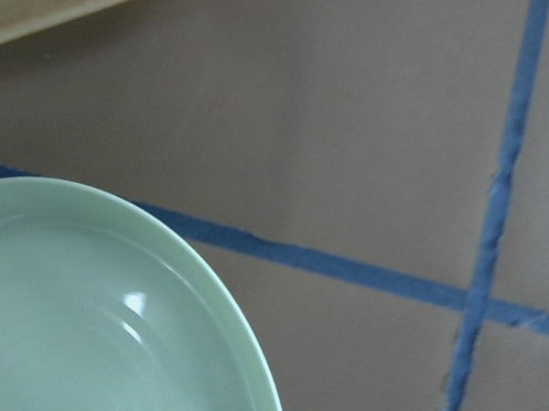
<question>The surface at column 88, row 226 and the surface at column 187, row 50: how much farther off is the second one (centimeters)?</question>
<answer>3.5</answer>
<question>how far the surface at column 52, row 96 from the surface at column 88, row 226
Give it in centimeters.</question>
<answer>6.8</answer>
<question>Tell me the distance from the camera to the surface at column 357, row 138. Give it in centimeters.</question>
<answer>23.4</answer>
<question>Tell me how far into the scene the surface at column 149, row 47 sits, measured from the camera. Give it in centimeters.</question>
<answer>22.8</answer>
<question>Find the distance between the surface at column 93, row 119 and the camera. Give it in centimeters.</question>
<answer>22.3</answer>
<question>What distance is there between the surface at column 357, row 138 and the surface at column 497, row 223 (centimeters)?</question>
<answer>7.4</answer>
